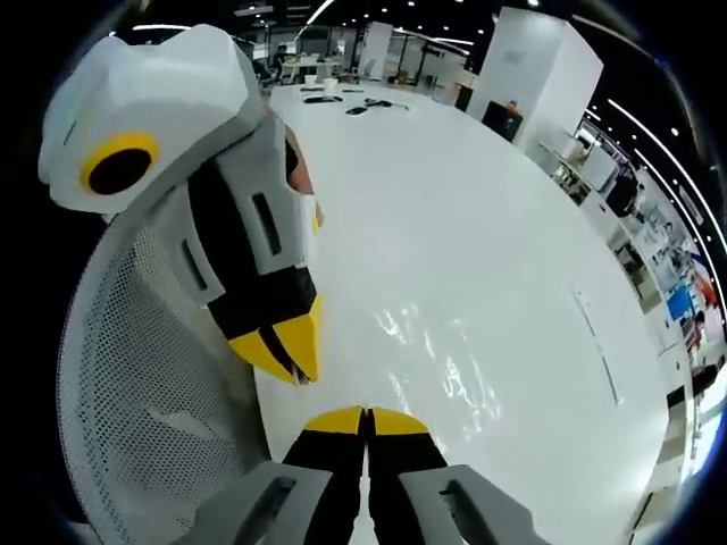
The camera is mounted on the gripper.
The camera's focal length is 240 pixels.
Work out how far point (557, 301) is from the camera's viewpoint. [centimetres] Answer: Around 34.2 cm
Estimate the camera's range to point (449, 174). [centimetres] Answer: Around 50.1 cm
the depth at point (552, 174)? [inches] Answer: Around 75.6 in
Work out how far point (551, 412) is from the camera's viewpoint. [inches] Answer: Around 9.0 in
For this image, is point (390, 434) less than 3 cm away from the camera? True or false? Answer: False
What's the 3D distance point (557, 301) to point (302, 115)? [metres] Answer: Around 0.875 m
